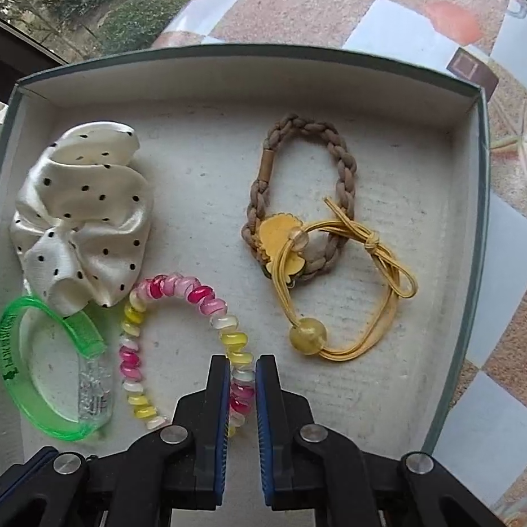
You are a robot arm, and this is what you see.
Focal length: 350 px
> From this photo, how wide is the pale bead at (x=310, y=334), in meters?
0.013 meters.
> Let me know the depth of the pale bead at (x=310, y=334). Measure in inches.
4.7 inches.
